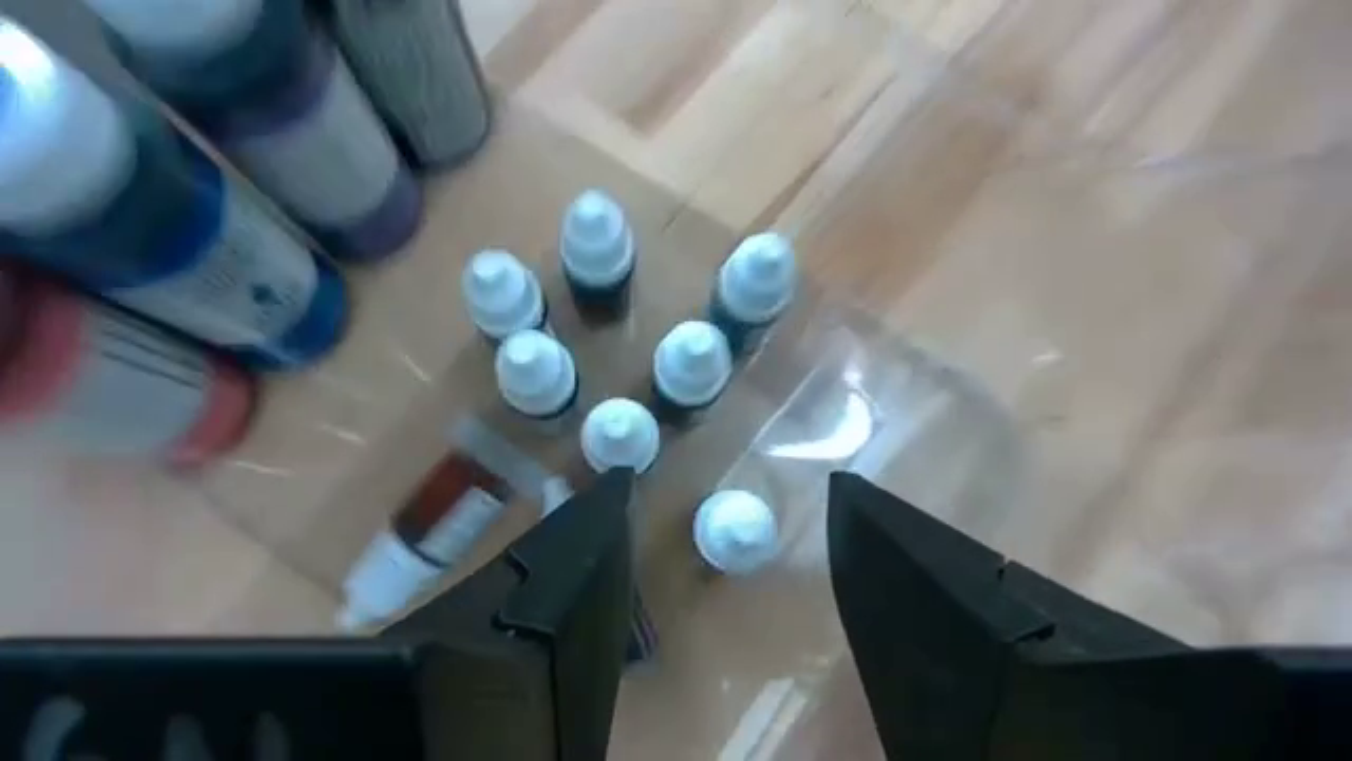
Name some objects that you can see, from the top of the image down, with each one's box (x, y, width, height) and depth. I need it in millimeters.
- purple bottle: [87, 0, 335, 262]; 127 mm
- clear plastic sheet: [114, 2, 1238, 759]; 199 mm
- blue bottle: [0, 19, 349, 349]; 110 mm
- small white-capped bottle: [560, 190, 76, 136]; 160 mm
- small white-capped bottle: [710, 233, 86, 122]; 155 mm
- small white-capped bottle: [461, 249, 88, 93]; 154 mm
- red bottle: [0, 268, 256, 197]; 126 mm
- small white-capped bottle: [653, 321, 80, 104]; 148 mm
- small white-capped bottle: [494, 330, 85, 91]; 150 mm
- small white-capped bottle: [581, 397, 80, 77]; 148 mm
- small white-capped bottle: [336, 488, 169, 142]; 177 mm
- small white-capped bottle: [693, 490, 84, 85]; 139 mm

